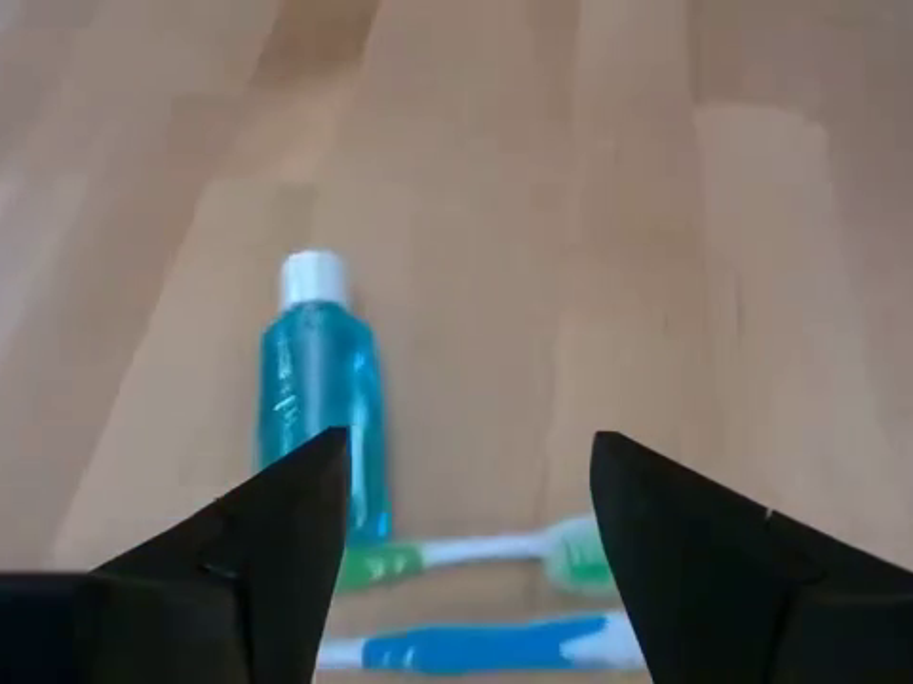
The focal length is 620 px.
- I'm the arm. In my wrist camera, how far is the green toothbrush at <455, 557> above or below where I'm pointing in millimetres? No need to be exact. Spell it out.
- Fifty-six millimetres down.
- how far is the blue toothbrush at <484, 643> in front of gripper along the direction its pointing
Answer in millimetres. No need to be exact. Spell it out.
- Twenty-four millimetres.
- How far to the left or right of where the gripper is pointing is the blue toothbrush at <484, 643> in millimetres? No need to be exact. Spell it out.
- Eight millimetres to the right.
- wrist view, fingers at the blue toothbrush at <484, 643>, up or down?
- Down.
